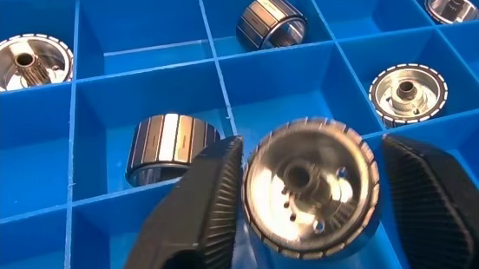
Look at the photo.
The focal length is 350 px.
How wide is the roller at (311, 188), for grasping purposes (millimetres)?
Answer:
A gripper closing on the roller at (311, 188) needs an opening of about 37 mm.
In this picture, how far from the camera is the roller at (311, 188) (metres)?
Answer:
In this image, the depth of the roller at (311, 188) is roughly 0.096 m.
